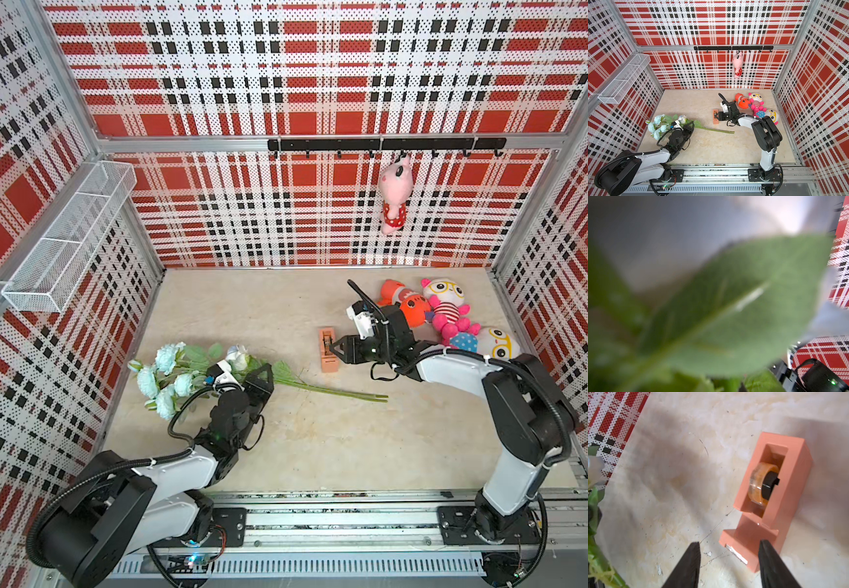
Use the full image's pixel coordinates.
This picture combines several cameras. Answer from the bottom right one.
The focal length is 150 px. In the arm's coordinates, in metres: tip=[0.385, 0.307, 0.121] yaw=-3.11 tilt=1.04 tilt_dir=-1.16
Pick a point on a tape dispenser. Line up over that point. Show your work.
Tape dispenser: at (774, 485)
Where the gripper would land: (755, 553)
Error right in the picture ≈ 0.024 m
Error up in the picture ≈ 0.051 m
Picture right, in the arm's axes = (cos(yaw), sin(yaw)) = (cos(-3.11), sin(-3.11)) = (-1.000, -0.032)
Picture up, in the arm's axes = (-sin(yaw), cos(yaw)) = (0.032, -1.000)
Move = error right · picture right + error up · picture up = 0.024 · (-1.000, -0.032) + 0.051 · (0.032, -1.000) = (-0.022, -0.052) m
Target = tip + move = (0.385, 0.307) + (-0.022, -0.052) = (0.363, 0.255) m
Length of the move = √((-0.022)² + (-0.052)²) = 0.056 m
Lined up to begin with (within 0.02 m)? 0.056 ≥ 0.02, so no
